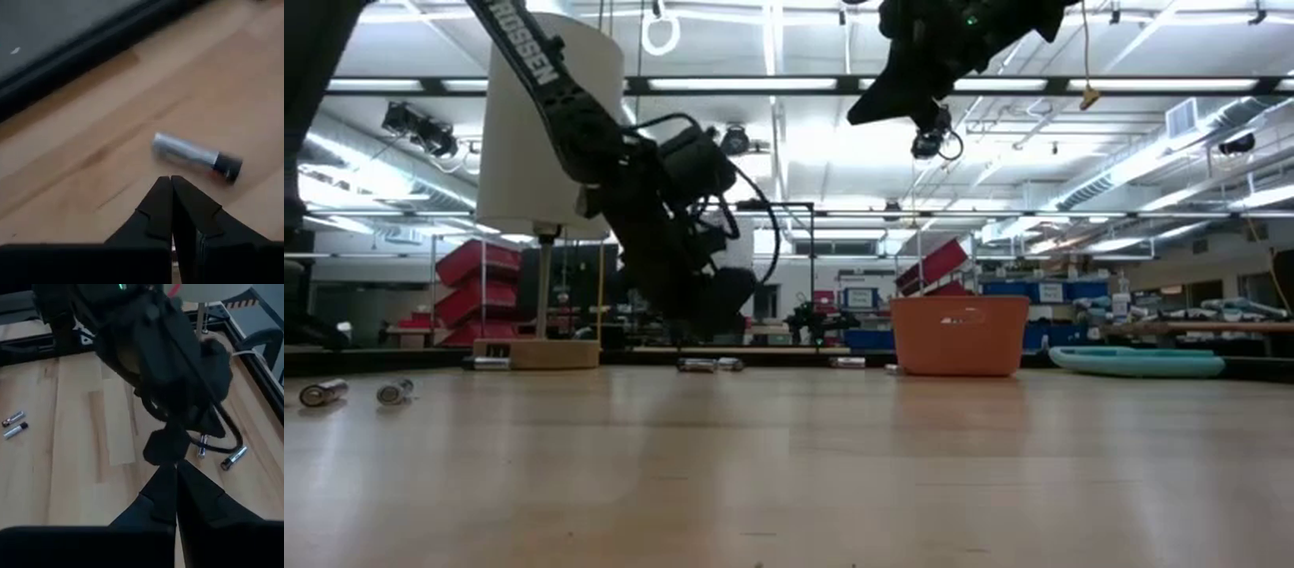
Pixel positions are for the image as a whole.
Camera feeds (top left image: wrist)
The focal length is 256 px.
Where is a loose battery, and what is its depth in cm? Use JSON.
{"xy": [196, 156], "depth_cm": 13.8}
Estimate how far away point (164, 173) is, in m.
0.147
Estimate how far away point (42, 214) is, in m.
0.148
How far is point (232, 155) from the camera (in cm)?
14.6
